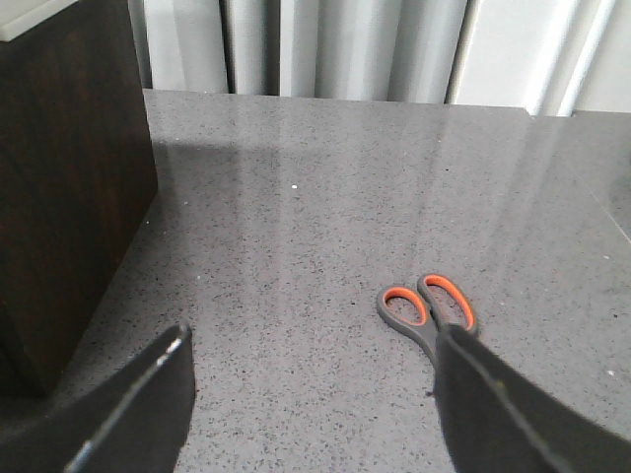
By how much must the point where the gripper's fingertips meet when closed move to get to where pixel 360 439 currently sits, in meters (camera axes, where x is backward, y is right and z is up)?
(-0.197, 0.026, -0.106)

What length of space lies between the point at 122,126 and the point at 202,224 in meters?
0.118

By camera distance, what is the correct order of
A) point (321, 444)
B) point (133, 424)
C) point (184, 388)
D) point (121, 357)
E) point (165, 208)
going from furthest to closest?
point (165, 208)
point (121, 357)
point (321, 444)
point (184, 388)
point (133, 424)

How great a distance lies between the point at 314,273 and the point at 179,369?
0.332 meters

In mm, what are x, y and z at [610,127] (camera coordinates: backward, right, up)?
(-704, 421, 142)

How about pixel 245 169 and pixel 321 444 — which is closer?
pixel 321 444

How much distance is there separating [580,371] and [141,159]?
1.358 feet

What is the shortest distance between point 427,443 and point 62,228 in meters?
0.277

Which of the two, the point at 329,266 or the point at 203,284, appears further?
the point at 329,266

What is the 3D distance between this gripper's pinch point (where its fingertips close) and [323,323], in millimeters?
274

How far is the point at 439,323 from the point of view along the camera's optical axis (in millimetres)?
384

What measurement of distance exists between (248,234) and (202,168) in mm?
134

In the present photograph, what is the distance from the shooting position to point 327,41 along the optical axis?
0.709 m

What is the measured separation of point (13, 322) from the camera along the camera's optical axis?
27.5cm

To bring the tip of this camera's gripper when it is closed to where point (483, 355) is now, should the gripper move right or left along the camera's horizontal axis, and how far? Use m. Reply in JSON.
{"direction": "right", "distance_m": 0.032}

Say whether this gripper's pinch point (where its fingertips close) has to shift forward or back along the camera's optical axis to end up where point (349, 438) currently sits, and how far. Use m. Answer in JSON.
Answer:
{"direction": "forward", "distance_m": 0.198}

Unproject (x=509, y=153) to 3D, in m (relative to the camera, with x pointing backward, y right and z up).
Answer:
(-0.630, 0.246, 0.095)

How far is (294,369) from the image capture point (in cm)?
35.3

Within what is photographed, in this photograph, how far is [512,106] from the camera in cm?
73.9

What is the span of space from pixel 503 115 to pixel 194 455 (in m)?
0.621

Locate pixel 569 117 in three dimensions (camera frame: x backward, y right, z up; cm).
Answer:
(-72.2, 37.1, 16.1)

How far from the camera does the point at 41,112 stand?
0.946ft

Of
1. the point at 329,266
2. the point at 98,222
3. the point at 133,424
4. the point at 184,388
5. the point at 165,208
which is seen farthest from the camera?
the point at 165,208

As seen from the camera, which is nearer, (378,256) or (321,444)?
(321,444)

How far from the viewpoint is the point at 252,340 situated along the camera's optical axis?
370 mm

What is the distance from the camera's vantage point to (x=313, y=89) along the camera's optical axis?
0.747m

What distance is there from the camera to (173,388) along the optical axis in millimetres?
97
